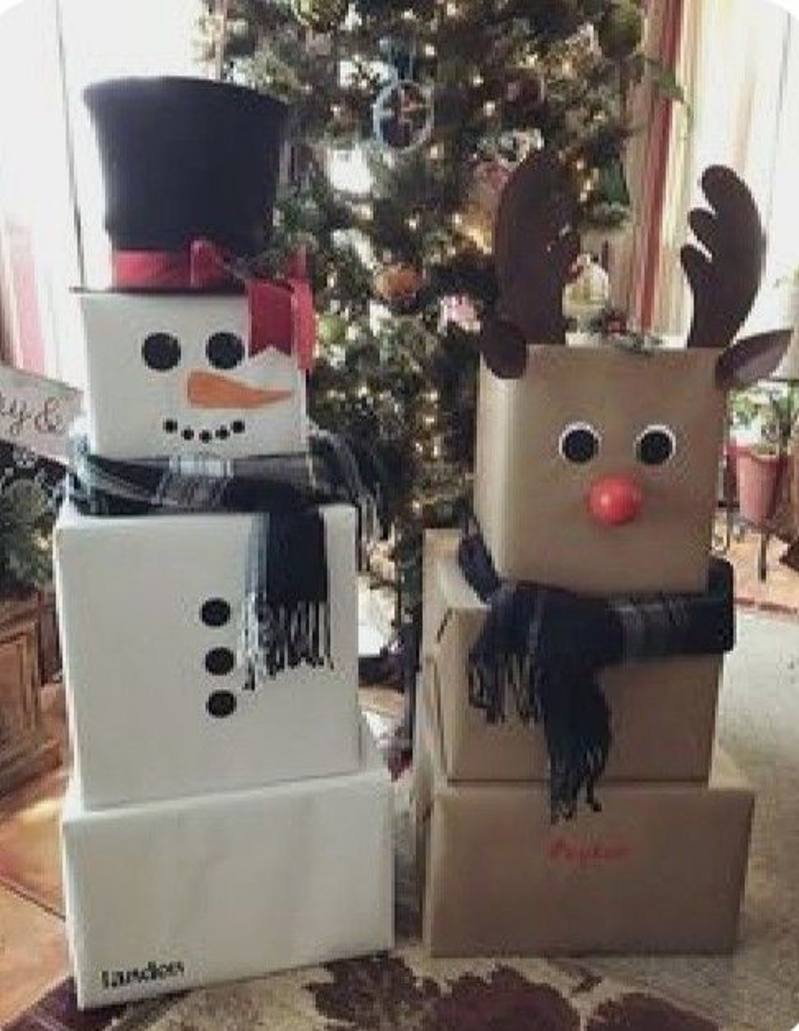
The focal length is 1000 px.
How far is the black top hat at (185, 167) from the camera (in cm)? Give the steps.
Edges: (87, 110), (287, 110)
Actual size ≈ 24.8 cm
Size in the image = 287 - 87 = 200 px
Distance from the camera = focal length * actual size / size in the image = 1000 * 24.8 / 200 = 124.0 cm
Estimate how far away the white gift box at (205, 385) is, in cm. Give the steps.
Edges: (84, 375), (305, 375)
Actual size ≈ 28.4 cm
Size in the image = 305 - 84 = 221 px
Distance from the camera = focal length * actual size / size in the image = 1000 * 28.4 / 221 = 128.5 cm
